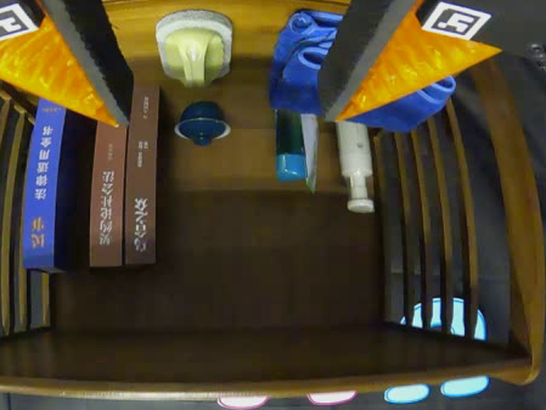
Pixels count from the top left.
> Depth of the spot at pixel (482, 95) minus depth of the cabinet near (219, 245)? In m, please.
-0.240
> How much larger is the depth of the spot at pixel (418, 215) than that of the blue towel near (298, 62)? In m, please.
0.136
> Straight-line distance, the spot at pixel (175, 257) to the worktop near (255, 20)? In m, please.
0.397
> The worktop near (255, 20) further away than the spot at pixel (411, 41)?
yes
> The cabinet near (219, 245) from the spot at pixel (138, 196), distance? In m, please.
0.193
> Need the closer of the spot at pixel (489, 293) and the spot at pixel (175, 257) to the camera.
spot at pixel (175, 257)
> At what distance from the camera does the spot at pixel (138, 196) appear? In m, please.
0.435
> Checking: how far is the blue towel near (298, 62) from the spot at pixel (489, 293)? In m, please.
0.891
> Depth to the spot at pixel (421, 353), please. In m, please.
0.322
